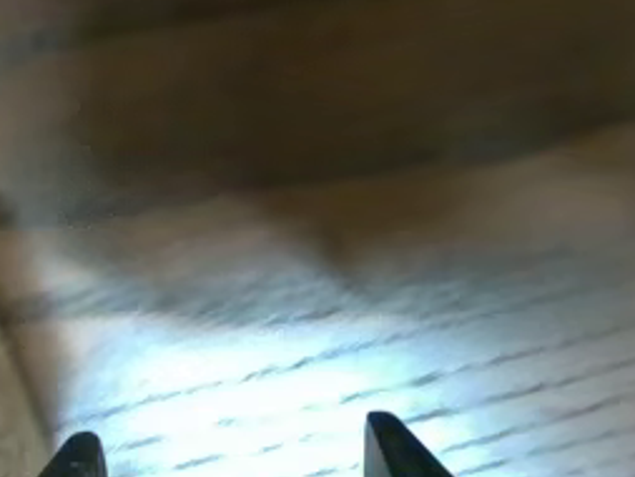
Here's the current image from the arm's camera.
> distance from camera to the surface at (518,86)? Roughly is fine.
approx. 4 inches
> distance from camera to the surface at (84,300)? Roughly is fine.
approx. 5 inches
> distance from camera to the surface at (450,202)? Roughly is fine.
approx. 5 inches
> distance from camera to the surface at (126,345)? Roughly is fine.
approx. 5 inches
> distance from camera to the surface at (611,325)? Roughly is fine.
approx. 5 inches
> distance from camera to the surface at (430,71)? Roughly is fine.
approx. 4 inches
